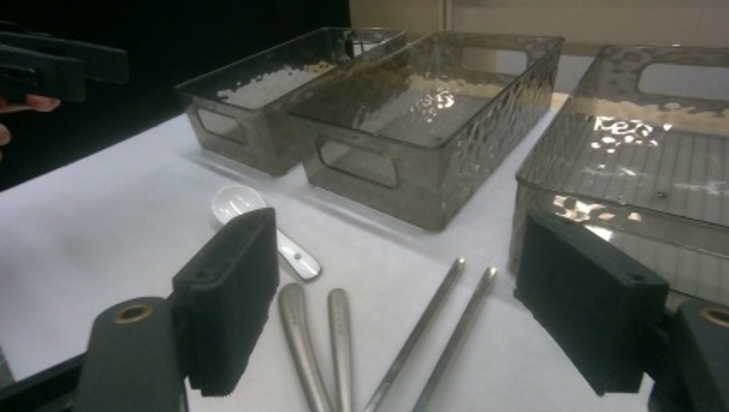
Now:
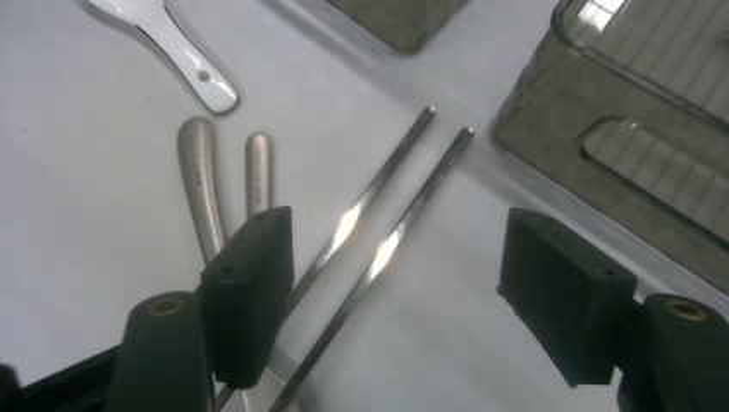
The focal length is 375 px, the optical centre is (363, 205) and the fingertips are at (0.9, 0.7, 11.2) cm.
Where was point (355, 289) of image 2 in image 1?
[428, 384]
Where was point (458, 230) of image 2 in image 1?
[503, 340]
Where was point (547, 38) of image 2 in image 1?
[518, 187]
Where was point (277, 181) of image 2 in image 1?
[353, 320]
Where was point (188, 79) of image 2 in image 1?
[287, 259]
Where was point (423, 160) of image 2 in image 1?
[462, 294]
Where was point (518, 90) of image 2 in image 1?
[515, 230]
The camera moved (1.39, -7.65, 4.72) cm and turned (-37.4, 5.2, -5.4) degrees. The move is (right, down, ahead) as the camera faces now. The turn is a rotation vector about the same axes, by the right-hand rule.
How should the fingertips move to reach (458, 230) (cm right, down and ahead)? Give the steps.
Match in image 1: (503, 340)
Lens distortion: small
Without the rotation = (503, 340) rotated by (37.4, -5.2, 5.4) degrees = (461, 97)
Disparity in y = 97 - 230 = -133 px
Pixels from centre = 97 - 205 = -108 px
Depth = (focal length * move down - pixels from centre * move ahead) / disparity = (375 * (-7.65) - (-108) * 4.72) / (-133) = (-2868.75 - (-509.76)) / (-133) = -2358.99 / (-133) = 17.7 cm
Right of the camera = (x - centre x) * depth / focal length = (458 - 363) * 17.7 / 375 = 4.5 cm
Down from the camera = (y - centre y) * depth / focal length = (230 - 205) * 17.7 / 375 = 1.2 cm
From the fingertips = (right, down, depth) - fingertips = (4.5, 1.2, 17.7) - (0.9, 0.7, 11.2) = (3.6, 0.5, 6.5) cm
Would the fingertips close on that exact spot? no
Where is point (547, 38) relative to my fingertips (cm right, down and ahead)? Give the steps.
Match in image 1: (518, 187)
Lens distortion: small
Without the rotation = (518, 187) rotated by (37.4, -5.2, 5.4) degrees = (530, -84)
Disparity in y = -84 - 38 = -122 px
Pixels from centre = -84 - 205 = -289 px
Depth = (focal length * move down - pixels from centre * move ahead) / disparity = (375 * (-7.65) - (-289) * 4.72) / (-122) = (-2868.75 - (-1364.08)) / (-122) = -1504.67 / (-122) = 12.3 cm
Right of the camera = (x - centre x) * depth / focal length = (547 - 363) * 12.3 / 375 = 6.0 cm
Down from the camera = (y - centre y) * depth / focal length = (38 - 205) * 12.3 / 375 = -5.5 cm
From the fingertips = (right, down, depth) - fingertips = (6.0, -5.5, 12.3) - (0.9, 0.7, 11.2) = (5.1, -6.2, 1.1) cm
Would the fingertips close on that exact spot? no
